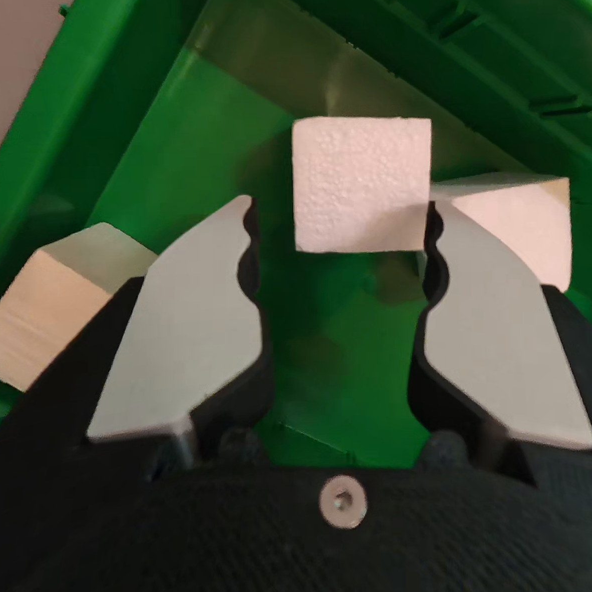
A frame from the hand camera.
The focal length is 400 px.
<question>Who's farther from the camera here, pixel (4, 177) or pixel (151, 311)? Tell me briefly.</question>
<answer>When pixel (4, 177) and pixel (151, 311) are compared by camera distance, the farther is pixel (4, 177).</answer>
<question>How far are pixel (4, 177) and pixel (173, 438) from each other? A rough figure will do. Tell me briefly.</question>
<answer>The actual distance between pixel (4, 177) and pixel (173, 438) is close to 5 in.</answer>
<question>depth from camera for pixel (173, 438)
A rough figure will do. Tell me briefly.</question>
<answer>The depth of pixel (173, 438) is 3 in.</answer>
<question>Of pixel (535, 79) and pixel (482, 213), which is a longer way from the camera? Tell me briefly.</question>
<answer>Of pixel (535, 79) and pixel (482, 213), the camera is farther from pixel (482, 213).</answer>
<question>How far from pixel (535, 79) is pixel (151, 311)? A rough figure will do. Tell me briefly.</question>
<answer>As the crow flies, pixel (151, 311) to pixel (535, 79) is 5 in.</answer>
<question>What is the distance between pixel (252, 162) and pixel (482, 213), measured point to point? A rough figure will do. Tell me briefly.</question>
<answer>Measured point to point, pixel (252, 162) and pixel (482, 213) are 4 in apart.</answer>
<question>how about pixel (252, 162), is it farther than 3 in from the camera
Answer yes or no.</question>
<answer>yes</answer>
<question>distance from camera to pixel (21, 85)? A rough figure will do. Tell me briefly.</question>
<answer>From the viewpoint of this photo, pixel (21, 85) is 7 in away.</answer>
